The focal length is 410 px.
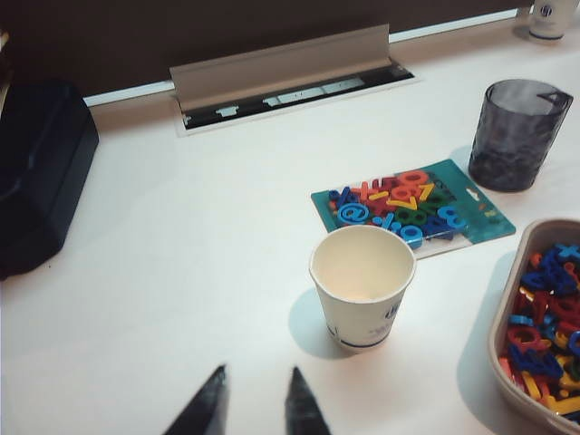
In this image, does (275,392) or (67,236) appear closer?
(275,392)

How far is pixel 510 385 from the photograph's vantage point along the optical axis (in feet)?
0.850

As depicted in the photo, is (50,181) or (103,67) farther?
(103,67)

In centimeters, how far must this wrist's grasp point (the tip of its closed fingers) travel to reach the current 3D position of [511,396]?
23.6

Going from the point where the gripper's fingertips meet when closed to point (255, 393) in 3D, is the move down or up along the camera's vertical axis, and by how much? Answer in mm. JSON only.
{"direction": "down", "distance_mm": 97}

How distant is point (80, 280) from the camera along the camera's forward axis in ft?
1.356

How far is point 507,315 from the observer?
31.2 centimetres

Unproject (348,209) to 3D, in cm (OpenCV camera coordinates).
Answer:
(5.4, -1.0, 44.0)

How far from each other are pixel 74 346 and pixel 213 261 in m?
0.140

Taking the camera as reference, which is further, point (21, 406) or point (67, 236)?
point (67, 236)

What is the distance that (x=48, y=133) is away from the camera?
0.456 metres

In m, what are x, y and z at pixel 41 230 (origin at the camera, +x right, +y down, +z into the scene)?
(-0.257, 0.012, 0.415)

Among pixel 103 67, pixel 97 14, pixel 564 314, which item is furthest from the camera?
pixel 103 67

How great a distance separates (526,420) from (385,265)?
14.2 centimetres

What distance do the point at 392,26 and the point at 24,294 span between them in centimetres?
68.9

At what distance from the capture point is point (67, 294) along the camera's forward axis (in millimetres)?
402

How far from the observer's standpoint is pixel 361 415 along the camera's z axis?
0.301m

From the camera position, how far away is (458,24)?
78.9 centimetres

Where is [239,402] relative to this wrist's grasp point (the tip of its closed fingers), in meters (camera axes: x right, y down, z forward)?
(-0.035, 0.102, 0.219)

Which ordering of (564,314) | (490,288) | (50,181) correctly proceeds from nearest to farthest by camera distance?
(564,314) → (490,288) → (50,181)

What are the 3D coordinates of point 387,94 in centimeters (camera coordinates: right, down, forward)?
(13.8, -19.1, 63.4)

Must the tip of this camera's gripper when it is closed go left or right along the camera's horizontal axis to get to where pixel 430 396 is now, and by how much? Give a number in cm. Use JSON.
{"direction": "right", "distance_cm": 10.7}

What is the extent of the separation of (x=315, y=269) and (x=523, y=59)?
0.602 metres

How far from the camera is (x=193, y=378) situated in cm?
33.1

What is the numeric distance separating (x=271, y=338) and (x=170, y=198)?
0.758ft

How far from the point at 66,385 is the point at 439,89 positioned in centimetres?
60.4

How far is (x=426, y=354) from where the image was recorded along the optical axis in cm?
33.0
